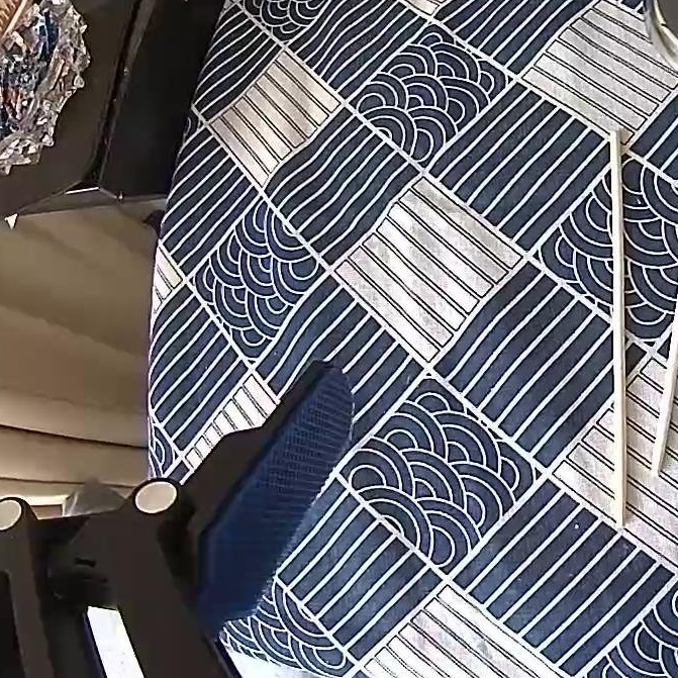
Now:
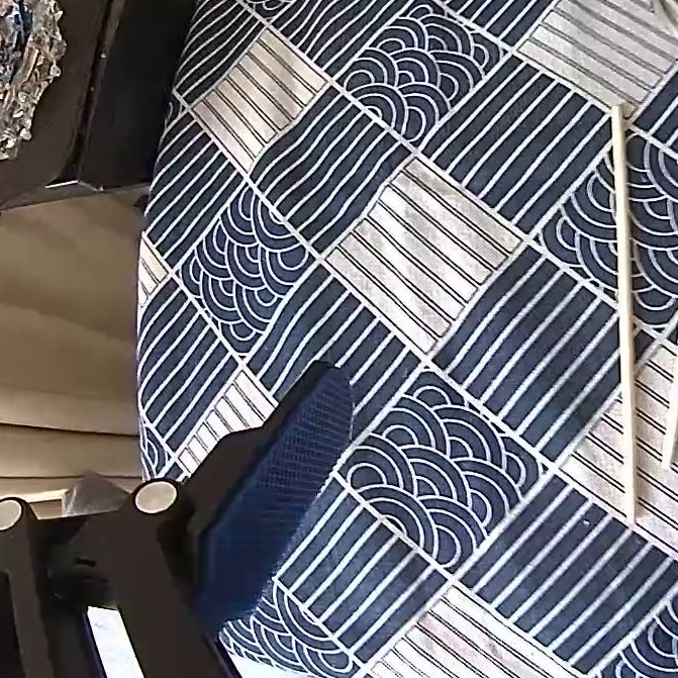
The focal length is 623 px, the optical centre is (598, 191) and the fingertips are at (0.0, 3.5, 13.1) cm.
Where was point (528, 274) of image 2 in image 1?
[527, 289]
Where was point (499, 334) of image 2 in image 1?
[498, 345]
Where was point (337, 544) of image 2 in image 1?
[336, 543]
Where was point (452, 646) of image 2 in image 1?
[444, 644]
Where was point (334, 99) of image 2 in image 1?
[347, 120]
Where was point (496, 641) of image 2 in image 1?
[487, 640]
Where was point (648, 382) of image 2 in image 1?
[638, 393]
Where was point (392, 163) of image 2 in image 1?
[400, 181]
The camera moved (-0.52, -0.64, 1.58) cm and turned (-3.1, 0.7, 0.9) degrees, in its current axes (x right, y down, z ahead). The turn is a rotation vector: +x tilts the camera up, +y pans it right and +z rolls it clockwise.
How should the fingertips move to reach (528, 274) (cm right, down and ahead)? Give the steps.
Match in image 1: (527, 289)
Lens distortion: small
With the camera's turn undone = (527, 289) rotated by (3.1, -0.7, -0.9) degrees = (521, 256)
Parallax in y = 256 - 274 = -18 px
Pixels from centre = 256 - 191 = 65 px
Depth = (focal length * move down - pixels from centre * move ahead) / parallax = (623 * (-0.64) - 65 * 1.58) / (-18) = (-398.72 - 102.7) / (-18) = -501.42 / (-18) = 27.9 cm
Right of the camera = (x - centre x) * depth / focal length = (528 - 598) * 27.9 / 623 = -3.1 cm
Down from the camera = (y - centre y) * depth / focal length = (274 - 191) * 27.9 / 623 = 3.7 cm
From the fingertips = (right, down, depth) - fingertips = (-3.1, 3.7, 27.9) - (0.0, 3.5, 13.1) = (-3.1, 0.2, 14.8) cm
Between the fingers? no
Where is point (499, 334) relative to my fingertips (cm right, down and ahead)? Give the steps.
Match in image 1: (498, 345)
Lens distortion: small
With the camera's turn undone = (498, 345) rotated by (3.1, -0.7, -0.9) degrees = (494, 312)
Parallax in y = 312 - 334 = -22 px
Pixels from centre = 312 - 191 = 121 px
Depth = (focal length * move down - pixels from centre * move ahead) / parallax = (623 * (-0.64) - 121 * 1.58) / (-22) = (-398.72 - 191.18) / (-22) = -589.9 / (-22) = 26.8 cm
Right of the camera ~ -4.4 cm
Down from the camera ~ 6.3 cm
From the fingertips = (right, down, depth) - fingertips = (-4.4, 6.3, 26.8) - (0.0, 3.5, 13.1) = (-4.4, 2.8, 13.7) cm
Between the fingers? no
